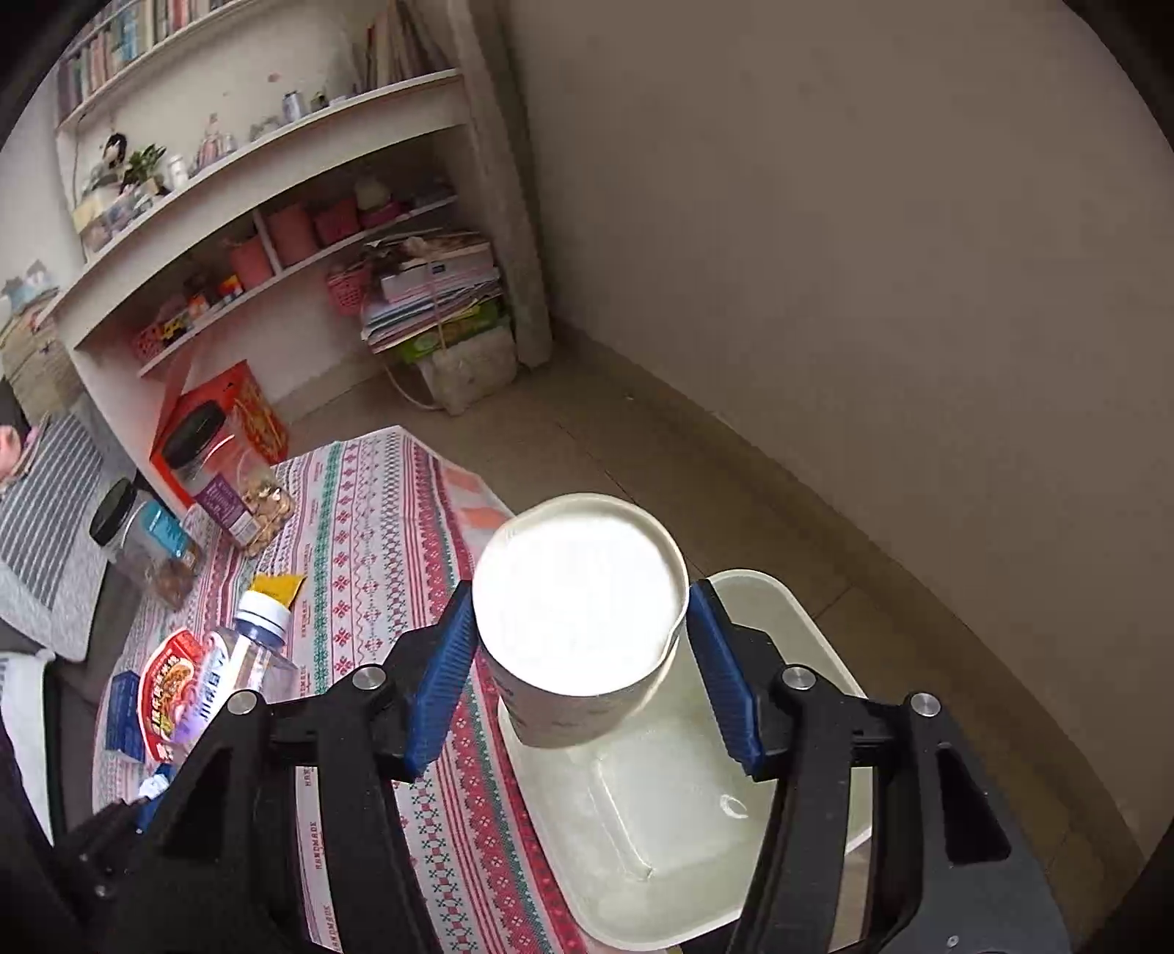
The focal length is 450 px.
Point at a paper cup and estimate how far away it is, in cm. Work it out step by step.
Pixel: (580, 588)
Opposite edges: (486, 653), (687, 574)
Size in pixels = √((687 - 486)² + (653 - 574)²) = 216 px
Real size ≈ 4.9 cm
Distance = focal length × real size / size in pixels = 450 × 4.9 / 216 = 10.2 cm
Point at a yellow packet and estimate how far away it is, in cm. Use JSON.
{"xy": [283, 588], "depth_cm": 37.0}
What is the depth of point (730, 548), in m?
0.645
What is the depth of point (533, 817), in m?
0.219
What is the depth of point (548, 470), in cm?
83.4
